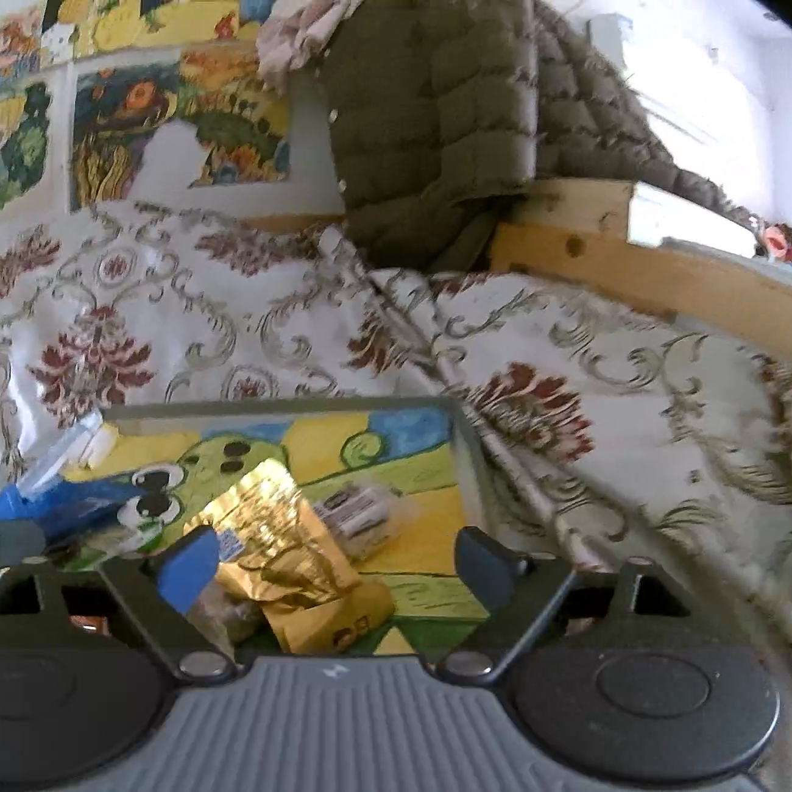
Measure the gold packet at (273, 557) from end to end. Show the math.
Real span ≈ 6.7 cm
Endpoints: (228, 490), (308, 608)
Span in pixels = √((308 - 228)² + (608 - 490)²) = 143 px
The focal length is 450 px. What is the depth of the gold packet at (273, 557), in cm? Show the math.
Depth = focal length × real span / span in pixels = 450 × 6.7 / 143 = 21.1 cm
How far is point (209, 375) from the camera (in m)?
0.484
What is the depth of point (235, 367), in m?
0.492
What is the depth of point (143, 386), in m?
0.462
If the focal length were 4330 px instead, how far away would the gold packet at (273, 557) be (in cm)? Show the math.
Depth = focal length × real span / span in pixels = 4330 × 6.7 / 143 = 202.9 cm
